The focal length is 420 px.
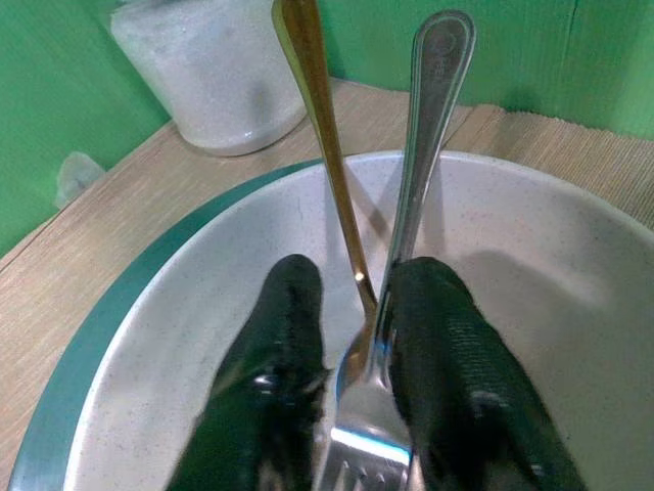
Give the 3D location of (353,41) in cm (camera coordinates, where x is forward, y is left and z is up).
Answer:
(26.1, -1.7, 12.8)

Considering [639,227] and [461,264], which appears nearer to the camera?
[639,227]

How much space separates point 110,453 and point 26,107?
25.9 centimetres

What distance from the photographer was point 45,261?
0.928 feet

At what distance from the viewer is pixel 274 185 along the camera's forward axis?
0.146 meters

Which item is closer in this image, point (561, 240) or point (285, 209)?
point (561, 240)

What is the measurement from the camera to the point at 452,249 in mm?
139

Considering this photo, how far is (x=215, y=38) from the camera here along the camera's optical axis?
0.736ft

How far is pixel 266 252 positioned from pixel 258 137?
0.463 feet

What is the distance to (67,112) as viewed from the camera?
286 millimetres

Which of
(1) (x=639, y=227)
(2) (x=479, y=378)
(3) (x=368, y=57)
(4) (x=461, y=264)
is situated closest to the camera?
(2) (x=479, y=378)

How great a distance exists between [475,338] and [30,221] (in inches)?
13.33

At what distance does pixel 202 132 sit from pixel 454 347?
0.814ft

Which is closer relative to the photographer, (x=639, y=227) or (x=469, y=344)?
(x=469, y=344)

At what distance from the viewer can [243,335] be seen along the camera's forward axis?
0.242 feet

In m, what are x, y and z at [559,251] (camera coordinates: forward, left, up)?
(0.118, -0.067, -0.002)

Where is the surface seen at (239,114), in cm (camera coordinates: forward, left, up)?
(25.8, 5.4, 8.1)

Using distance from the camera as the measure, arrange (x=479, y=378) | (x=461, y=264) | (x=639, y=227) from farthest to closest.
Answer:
(x=461, y=264)
(x=639, y=227)
(x=479, y=378)

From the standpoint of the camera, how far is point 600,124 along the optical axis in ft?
0.638

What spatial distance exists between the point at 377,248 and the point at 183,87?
17.1cm

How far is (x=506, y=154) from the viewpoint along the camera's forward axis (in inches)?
8.26

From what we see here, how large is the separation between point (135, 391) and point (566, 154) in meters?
0.206

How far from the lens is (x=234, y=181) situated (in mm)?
269
